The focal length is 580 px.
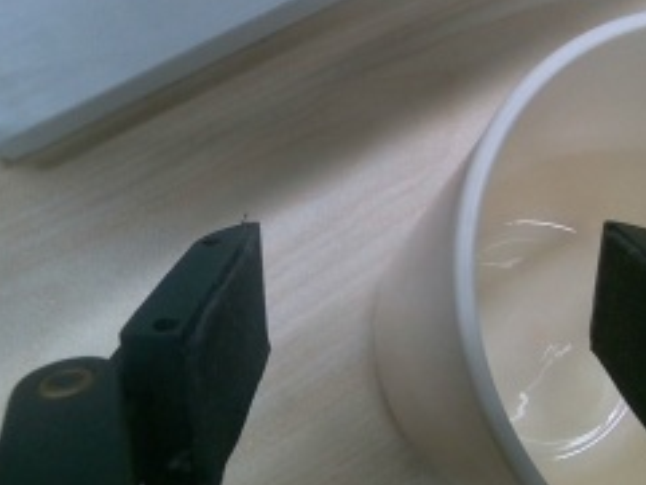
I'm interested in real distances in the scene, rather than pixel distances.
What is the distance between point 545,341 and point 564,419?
0.069 ft

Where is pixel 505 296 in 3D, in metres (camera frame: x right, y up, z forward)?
(0.051, -0.015, 0.159)

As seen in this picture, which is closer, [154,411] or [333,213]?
[154,411]

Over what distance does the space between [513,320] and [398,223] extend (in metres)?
0.04

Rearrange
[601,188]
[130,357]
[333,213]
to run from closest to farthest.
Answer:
1. [130,357]
2. [601,188]
3. [333,213]

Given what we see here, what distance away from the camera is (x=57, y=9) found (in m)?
0.16

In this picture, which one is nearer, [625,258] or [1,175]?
[625,258]

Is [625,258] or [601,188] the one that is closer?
[625,258]

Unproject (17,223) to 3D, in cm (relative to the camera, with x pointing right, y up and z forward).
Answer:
(-8.1, 0.5, 16.2)

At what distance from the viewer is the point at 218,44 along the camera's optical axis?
0.531ft

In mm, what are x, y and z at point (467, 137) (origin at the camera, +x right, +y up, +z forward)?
(43, 31, 171)

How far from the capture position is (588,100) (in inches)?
3.97

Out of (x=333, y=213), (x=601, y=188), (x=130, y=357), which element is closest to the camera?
(x=130, y=357)

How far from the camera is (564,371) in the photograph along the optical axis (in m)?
0.15

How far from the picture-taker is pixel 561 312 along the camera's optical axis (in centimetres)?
15.8

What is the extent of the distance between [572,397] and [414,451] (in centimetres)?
4.5

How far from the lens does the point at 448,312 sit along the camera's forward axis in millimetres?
70

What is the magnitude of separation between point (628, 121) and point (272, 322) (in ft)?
0.33

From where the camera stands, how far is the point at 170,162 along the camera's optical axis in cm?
16.7

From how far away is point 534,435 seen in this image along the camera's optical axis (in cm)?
15.1

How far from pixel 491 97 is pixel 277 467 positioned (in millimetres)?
122

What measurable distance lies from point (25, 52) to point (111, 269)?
61mm

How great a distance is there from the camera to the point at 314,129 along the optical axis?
0.560ft
